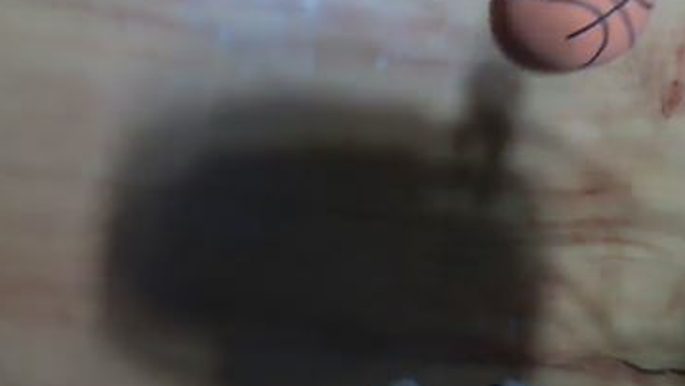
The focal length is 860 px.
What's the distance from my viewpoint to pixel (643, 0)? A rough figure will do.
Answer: About 0.35 m
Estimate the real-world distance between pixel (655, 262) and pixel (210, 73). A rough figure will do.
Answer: About 0.24 m
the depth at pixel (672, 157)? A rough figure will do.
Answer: About 0.43 m
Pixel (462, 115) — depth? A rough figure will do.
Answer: About 0.41 m
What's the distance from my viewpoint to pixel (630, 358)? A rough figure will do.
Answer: About 0.45 m
